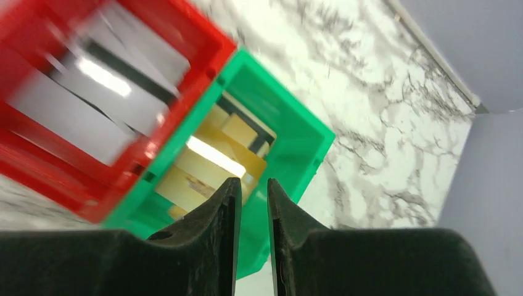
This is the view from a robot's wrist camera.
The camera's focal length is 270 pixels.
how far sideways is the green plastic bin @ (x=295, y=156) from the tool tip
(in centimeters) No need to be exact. 4 cm to the right to line up with the green plastic bin @ (x=295, y=156).
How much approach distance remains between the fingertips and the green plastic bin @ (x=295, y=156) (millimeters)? 86 mm along the approach axis.
